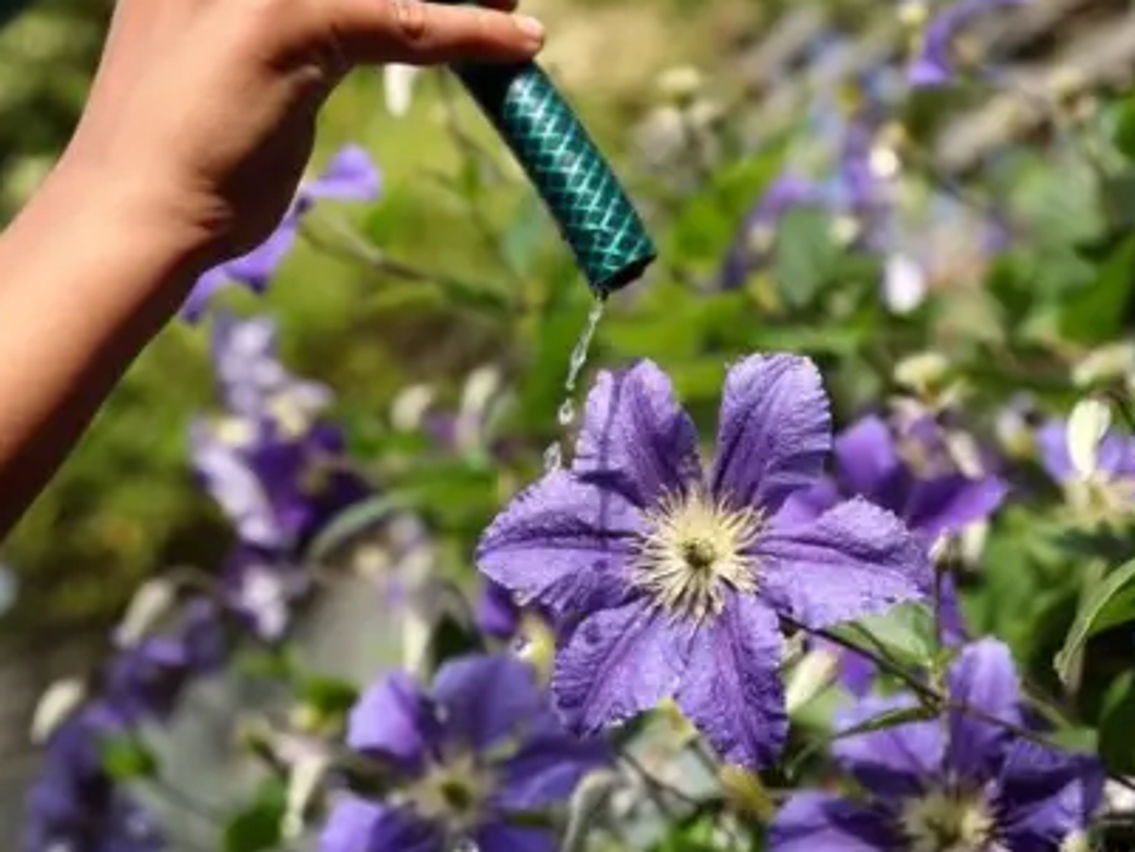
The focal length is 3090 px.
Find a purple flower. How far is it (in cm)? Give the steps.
Location: (694, 553)
Opposite edges: (559, 655), (825, 457)
Span in pixels = √((825 - 559)² + (655 - 457)²) = 332 px
True span ≈ 9.2 cm
Distance = focal length · true span / span in pixels = 3090 · 9.2 / 332 = 85.6 cm
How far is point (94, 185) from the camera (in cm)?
84.3
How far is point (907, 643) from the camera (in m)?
0.923
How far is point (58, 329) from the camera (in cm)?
81.5
